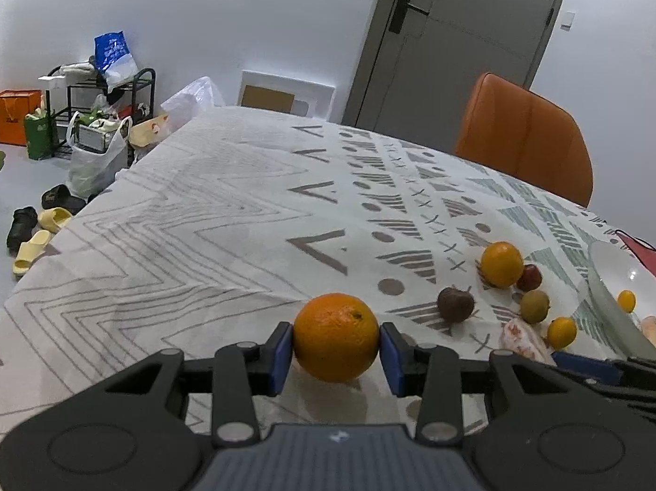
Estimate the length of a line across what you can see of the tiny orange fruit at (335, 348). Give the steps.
True span ~ 3.9 cm
Opposite edges: (335, 293), (335, 382)
Span in pixels = 382 - 293 = 89 px
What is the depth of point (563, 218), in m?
0.464
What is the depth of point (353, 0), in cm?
131.1
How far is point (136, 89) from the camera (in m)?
1.337
